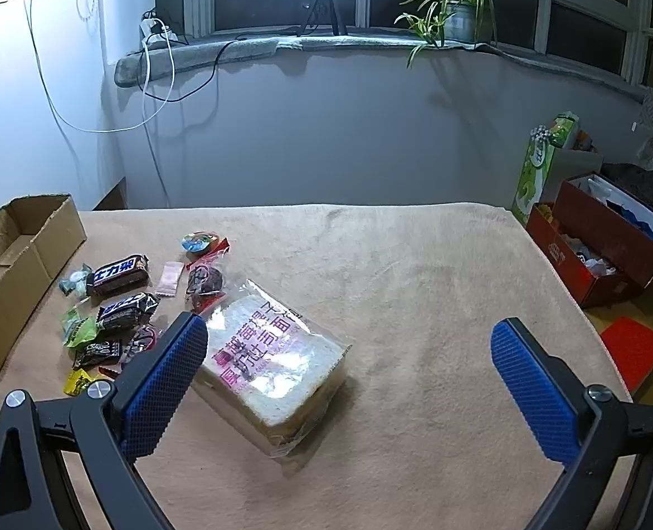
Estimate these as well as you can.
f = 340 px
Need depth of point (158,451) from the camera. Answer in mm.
Approximately 194 mm.

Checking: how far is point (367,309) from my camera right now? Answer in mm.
Approximately 306 mm.

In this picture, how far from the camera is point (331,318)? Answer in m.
Approximately 0.30 m.

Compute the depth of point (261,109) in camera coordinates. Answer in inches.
Approximately 28 in.

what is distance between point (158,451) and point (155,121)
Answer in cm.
Approximately 79 cm.

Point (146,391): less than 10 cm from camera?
Yep.

